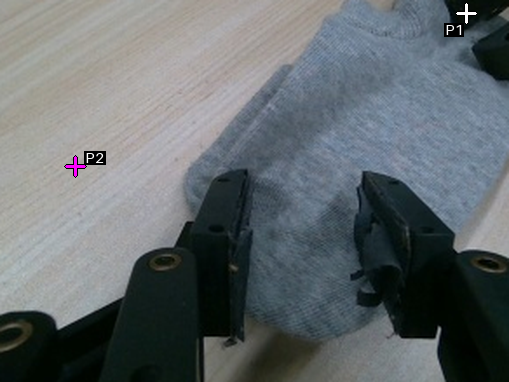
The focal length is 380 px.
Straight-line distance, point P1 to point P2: 16.2 centimetres.
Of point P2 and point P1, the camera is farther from point P1.
